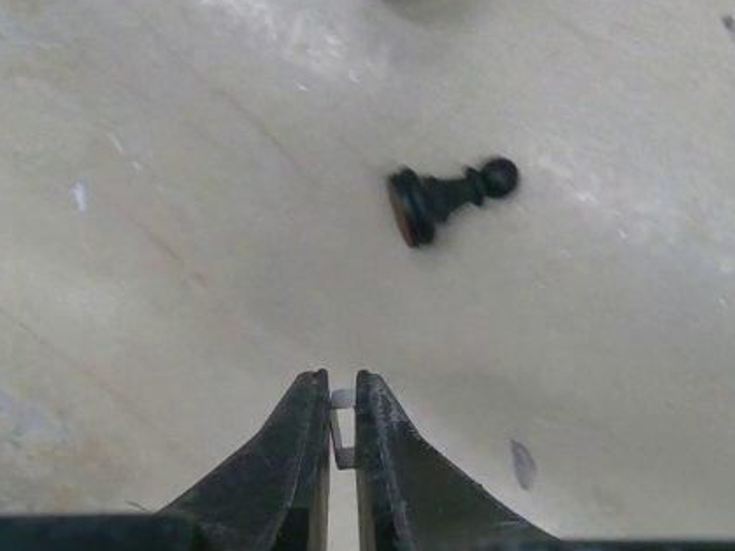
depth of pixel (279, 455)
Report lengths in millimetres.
Around 97 millimeters.
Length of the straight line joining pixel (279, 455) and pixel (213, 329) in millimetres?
Around 126 millimeters.
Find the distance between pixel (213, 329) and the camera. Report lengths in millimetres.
Around 219 millimeters.
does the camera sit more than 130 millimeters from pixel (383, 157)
Yes.
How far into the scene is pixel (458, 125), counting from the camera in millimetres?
Around 202 millimeters.
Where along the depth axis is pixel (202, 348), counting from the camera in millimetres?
Around 220 millimeters.
